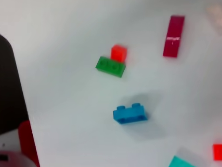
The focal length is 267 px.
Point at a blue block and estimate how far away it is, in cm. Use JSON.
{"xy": [130, 114], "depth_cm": 26.9}
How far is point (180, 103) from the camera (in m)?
0.288
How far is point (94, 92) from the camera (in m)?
0.320
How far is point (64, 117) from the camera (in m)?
0.322
